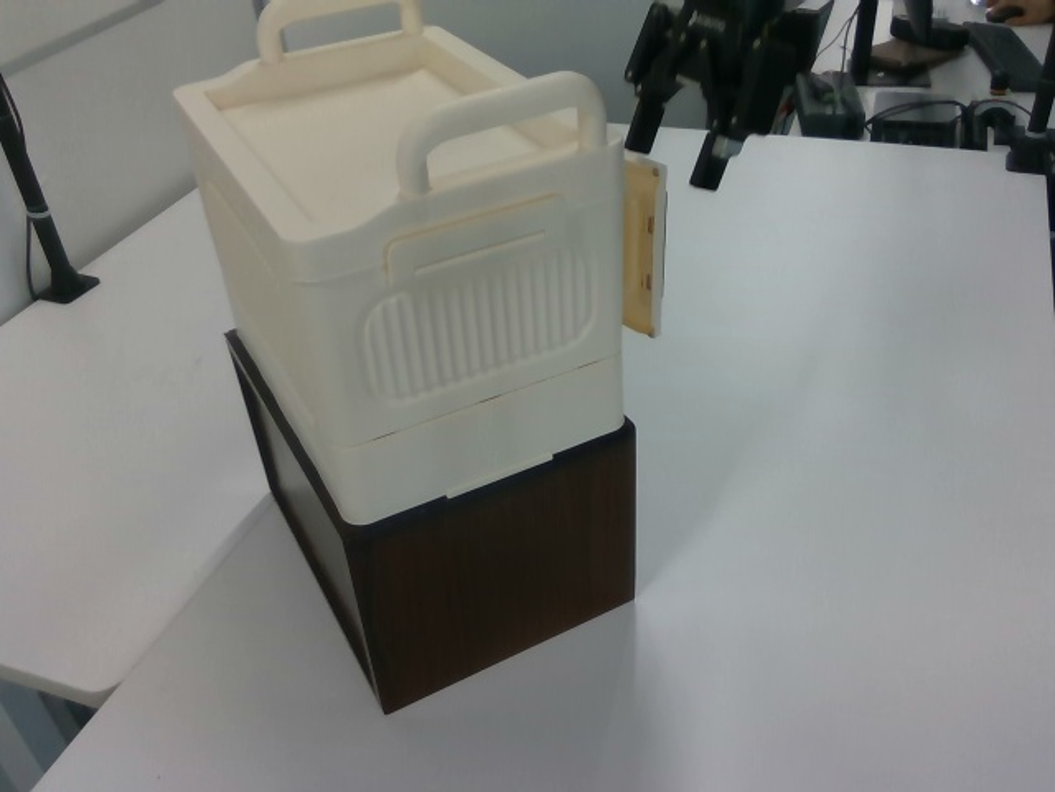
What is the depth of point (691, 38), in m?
0.703
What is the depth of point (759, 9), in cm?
66.3
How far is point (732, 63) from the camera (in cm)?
67.5
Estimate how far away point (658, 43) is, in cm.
75.2
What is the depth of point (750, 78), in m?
0.650
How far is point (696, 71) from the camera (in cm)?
69.9
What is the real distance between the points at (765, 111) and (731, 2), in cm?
7.4
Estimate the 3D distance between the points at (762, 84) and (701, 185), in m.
0.079
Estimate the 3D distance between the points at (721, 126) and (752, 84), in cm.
3.5
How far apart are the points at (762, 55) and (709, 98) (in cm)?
4.8
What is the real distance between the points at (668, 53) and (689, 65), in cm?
2.2
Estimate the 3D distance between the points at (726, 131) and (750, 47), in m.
0.055
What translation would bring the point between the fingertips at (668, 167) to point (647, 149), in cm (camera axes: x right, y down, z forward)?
-1.2, -2.2, 3.5
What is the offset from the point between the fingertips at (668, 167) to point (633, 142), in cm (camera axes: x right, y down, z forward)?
-2.3, -2.5, 2.7
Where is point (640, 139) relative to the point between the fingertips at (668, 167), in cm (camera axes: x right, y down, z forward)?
-1.7, -2.8, 2.9
